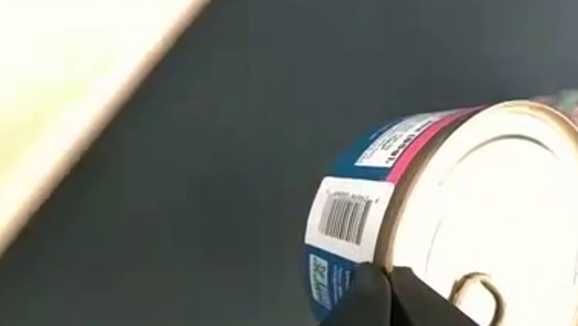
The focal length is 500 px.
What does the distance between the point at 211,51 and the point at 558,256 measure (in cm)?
15.8

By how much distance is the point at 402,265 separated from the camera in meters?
0.10

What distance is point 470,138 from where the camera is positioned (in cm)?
11.5

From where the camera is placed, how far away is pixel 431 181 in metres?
0.11

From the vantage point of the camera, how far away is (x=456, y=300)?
11.5cm

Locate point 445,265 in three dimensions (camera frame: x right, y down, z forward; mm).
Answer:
(38, 25, 114)

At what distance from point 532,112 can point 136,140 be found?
0.480 ft

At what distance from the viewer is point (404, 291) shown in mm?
88

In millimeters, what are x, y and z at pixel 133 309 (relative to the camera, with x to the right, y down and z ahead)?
(-62, 59, 201)

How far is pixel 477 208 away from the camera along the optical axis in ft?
0.39

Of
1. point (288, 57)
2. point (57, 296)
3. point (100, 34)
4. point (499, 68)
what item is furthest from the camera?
point (499, 68)

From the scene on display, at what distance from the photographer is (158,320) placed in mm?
205

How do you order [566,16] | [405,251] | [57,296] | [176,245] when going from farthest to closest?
[566,16] > [176,245] > [57,296] > [405,251]

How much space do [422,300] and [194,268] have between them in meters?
0.15

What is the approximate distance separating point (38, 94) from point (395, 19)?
186 mm

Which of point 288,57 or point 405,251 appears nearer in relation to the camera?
point 405,251

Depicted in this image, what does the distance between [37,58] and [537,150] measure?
140 mm

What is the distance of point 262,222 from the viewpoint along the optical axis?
0.23 meters

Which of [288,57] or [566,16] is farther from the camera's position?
[566,16]

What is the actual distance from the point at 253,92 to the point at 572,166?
13.9 cm

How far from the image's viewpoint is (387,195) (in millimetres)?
109

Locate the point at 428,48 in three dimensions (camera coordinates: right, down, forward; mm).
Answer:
(80, -65, 283)
